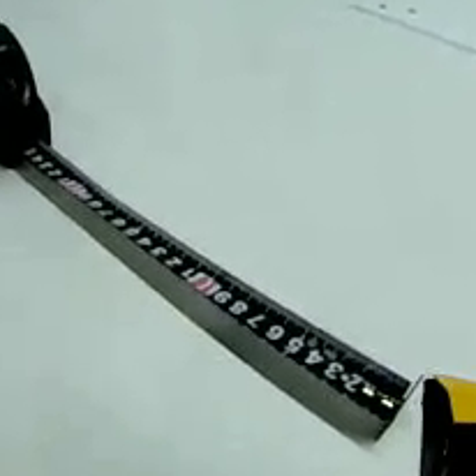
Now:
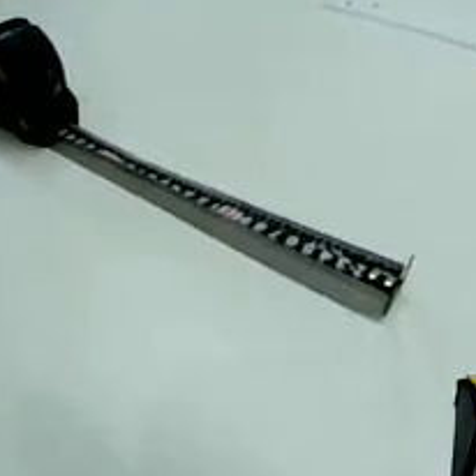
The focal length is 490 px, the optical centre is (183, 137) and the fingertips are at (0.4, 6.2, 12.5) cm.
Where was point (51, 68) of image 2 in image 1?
[15, 75]
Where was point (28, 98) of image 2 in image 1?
out of view
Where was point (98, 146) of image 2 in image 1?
[64, 174]
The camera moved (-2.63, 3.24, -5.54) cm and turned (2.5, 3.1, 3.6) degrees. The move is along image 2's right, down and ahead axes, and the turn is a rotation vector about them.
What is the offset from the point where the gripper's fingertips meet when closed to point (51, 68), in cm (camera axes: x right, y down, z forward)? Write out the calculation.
In image 1: (15, 75)
Lens distortion: small
Corrected for the turn = (15, 75) rotated by (-2.5, -3.1, -3.6) degrees = (-17, 107)
Disparity in x = -17 - 51 = -68 px
Pixels from centre = -17 - 183 = -200 px
Depth = (focal length × move right - pixels from centre × move ahead) / disparity = (490 × (-2.63) - (-200) × (-5.54)) / (-68) = (-1288.7 - 1108) / (-68) = -2396.7 / (-68) = 35.2 cm
Right of the camera ≈ -9.8 cm
Down from the camera ≈ -5.2 cm
Offset = (right, down, depth) - fingertips = (-9.8, -5.2, 35.2) - (0.4, 6.2, 12.5) = (-10.2, -11.4, 22.7) cm
Would the fingertips close on that exact spot? no
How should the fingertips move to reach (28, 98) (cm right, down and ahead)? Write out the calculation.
In image 1: out of view, so can't triangulate
Estimated depth ≈ 34.6 cm
Right of the camera ≈ -11.3 cm
Down from the camera ≈ -2.9 cm
Offset = (right, down, depth) - fingertips = (-11.3, -2.9, 34.6) - (0.4, 6.2, 12.5) = (-11.7, -9.1, 22.1) cm
Would the fingertips close on that exact spot? no
